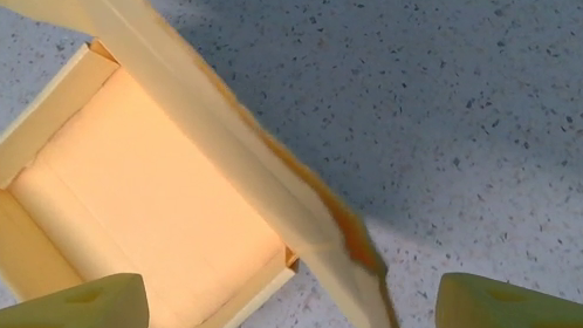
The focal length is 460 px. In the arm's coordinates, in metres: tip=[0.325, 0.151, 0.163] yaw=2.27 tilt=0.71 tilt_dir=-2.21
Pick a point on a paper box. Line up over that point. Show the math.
Paper box: at (137, 168)
Where the gripper would land: (346, 256)
Gap right in the image ≈ -0.120 m
Gap up in the image ≈ 0.050 m
Image right, in the arm's axes = (cos(yaw), sin(yaw)) = (cos(2.27), sin(2.27)) = (-0.644, 0.765)
Image up, in the arm's axes = (-sin(yaw), cos(yaw)) = (-0.765, -0.644)
Move = gap right × image right + gap up × image up = -0.120 × (-0.644, 0.765) + 0.050 × (-0.765, -0.644) = (0.039, -0.124) m
Target = tip + move = (0.325, 0.151) + (0.039, -0.124) = (0.364, 0.027) m
Distance to move = √(0.039² + (-0.124)²) = 0.130 m
Lined up before the move (within 0.02 m)? 0.130 ≥ 0.02, so no
